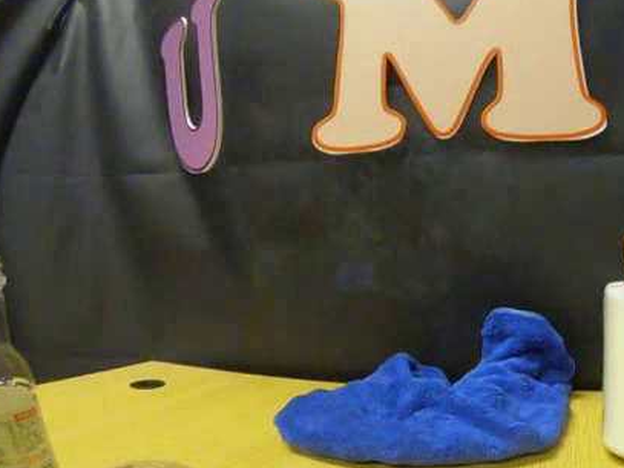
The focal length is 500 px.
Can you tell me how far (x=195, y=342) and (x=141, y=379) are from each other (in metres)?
0.120

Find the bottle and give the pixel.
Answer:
(11, 416)

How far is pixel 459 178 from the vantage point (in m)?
0.603

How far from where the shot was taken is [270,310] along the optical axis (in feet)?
2.463

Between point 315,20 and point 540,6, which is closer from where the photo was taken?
point 540,6

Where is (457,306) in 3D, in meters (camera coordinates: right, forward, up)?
(0.191, 0.624, -0.109)

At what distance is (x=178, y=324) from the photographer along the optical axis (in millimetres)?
809

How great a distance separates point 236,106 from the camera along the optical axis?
760 mm

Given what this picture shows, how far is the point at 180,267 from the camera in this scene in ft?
2.593

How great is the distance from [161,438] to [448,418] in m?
0.303

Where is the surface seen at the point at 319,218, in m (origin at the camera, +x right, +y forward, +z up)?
(0.010, 0.700, 0.024)

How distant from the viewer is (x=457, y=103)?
1.950ft

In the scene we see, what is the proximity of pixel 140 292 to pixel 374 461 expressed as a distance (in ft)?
1.871

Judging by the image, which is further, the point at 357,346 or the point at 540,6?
the point at 357,346

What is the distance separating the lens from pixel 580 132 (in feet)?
1.745

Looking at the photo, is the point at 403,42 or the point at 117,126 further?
the point at 117,126

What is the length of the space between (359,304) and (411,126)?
0.934ft

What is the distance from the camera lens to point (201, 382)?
2.362ft
